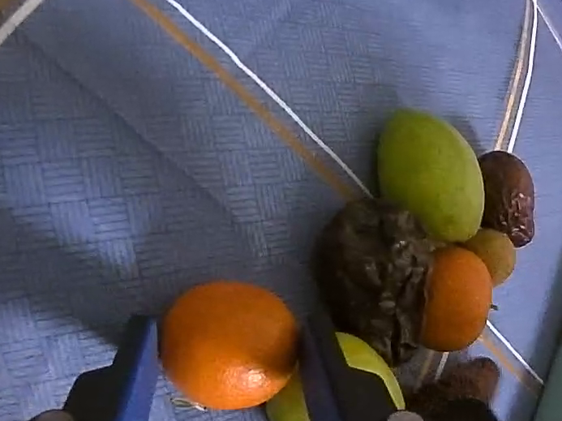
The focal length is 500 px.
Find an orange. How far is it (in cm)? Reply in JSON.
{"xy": [225, 336], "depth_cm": 10.9}
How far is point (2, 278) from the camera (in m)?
0.12
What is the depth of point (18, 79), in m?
0.12
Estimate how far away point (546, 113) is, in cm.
25.6
